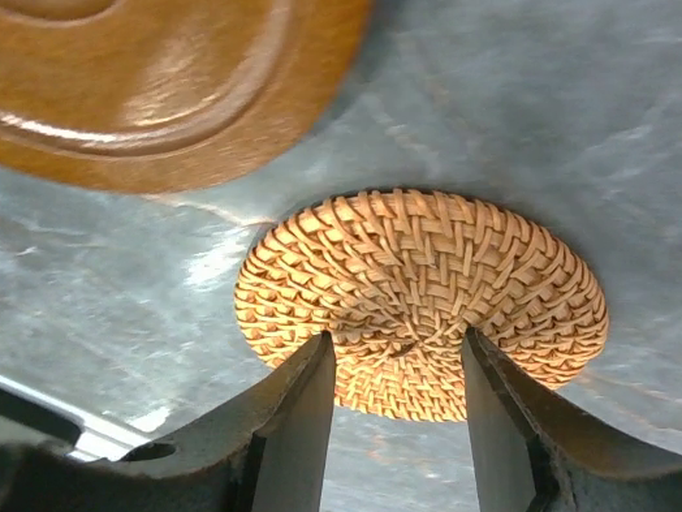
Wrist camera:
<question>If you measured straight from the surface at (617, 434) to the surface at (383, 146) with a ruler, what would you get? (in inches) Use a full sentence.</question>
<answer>The surface at (617, 434) and the surface at (383, 146) are 2.7 inches apart.</answer>
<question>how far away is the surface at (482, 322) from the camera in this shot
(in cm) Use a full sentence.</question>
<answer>The range from the camera to the surface at (482, 322) is 13.6 centimetres.</answer>
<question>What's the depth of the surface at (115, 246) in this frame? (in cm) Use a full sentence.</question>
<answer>The camera is separated from the surface at (115, 246) by 15.5 centimetres.</answer>
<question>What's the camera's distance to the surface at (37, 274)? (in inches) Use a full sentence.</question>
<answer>Relative to the camera, the surface at (37, 274) sits at a depth of 6.7 inches.</answer>
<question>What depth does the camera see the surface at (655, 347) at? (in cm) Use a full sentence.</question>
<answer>The z-distance from the camera to the surface at (655, 347) is 14.6 centimetres.</answer>
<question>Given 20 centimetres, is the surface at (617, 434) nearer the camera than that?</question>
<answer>yes</answer>
